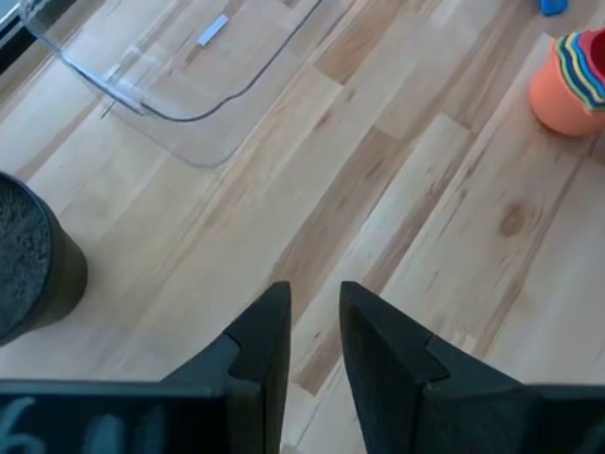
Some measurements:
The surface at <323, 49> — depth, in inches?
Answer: 16 inches.
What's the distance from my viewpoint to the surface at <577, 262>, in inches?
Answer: 15 inches.
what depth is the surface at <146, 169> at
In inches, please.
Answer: 14 inches.
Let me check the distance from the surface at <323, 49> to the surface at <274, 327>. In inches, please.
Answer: 15 inches.
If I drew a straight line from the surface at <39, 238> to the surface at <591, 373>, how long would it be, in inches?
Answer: 17 inches.
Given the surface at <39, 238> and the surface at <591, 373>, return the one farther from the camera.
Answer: The surface at <591, 373>.
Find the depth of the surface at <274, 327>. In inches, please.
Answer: 3 inches.
